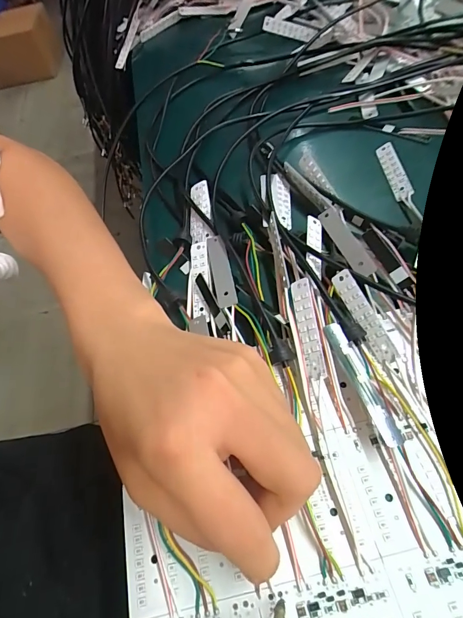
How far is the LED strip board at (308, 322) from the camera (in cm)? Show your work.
Opposite edges: (300, 279), (316, 380)
Actual span: about 5.8 cm
Span in the image = sqrt((316 - 300)^2 + (380 - 279)^2) = 102 px
Focal length: about 360 px
Distance = focal length * actual span / span in the image = 360 * 5.8 / 102 = 20.5 cm
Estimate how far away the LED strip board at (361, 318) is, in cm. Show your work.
Opposite edges: (338, 272), (392, 362)
Actual span: about 6.1 cm
Span in the image = sqrt((392 - 338)^2 + (362 - 272)^2) = 105 px
Distance = focal length * actual span / span in the image = 360 * 6.1 / 105 = 20.9 cm
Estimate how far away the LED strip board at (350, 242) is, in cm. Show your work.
Opposite edges: (324, 210), (370, 276)
Actual span: about 5.3 cm
Span in the image = sqrt((370 - 324)^2 + (276 - 210)^2) = 80 px
Distance = focal length * actual span / span in the image = 360 * 5.3 / 80 = 23.9 cm
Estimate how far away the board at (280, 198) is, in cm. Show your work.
Opposite edges: (278, 174), (285, 228)
Actual span: about 4.2 cm
Span in the image = sqrt((285 - 278)^2 + (228 - 174)^2) = 54 px
Distance = focal length * actual span / span in the image = 360 * 4.2 / 54 = 28.0 cm
